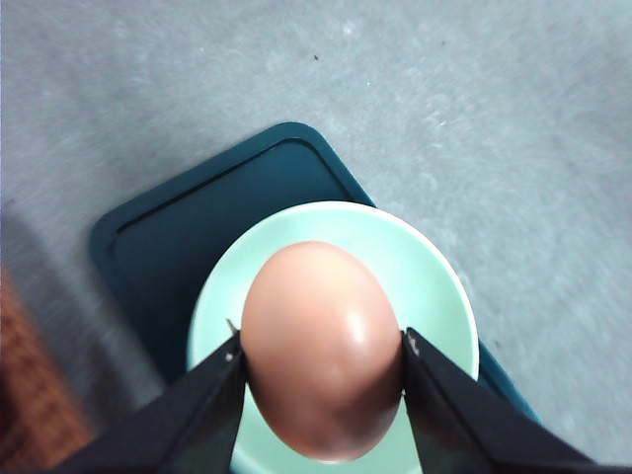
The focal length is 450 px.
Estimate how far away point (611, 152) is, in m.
0.362
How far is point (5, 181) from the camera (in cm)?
27.5
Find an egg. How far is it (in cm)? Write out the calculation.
Location: (321, 336)
Opposite edges: (247, 365), (399, 337)
Size in the image = √((399 - 247)² + (365 - 337)²) = 155 px
True size ≈ 4.0 cm
Depth = focal length × true size / size in the image = 450 × 4.0 / 155 = 11.6 cm
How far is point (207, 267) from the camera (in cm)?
27.4
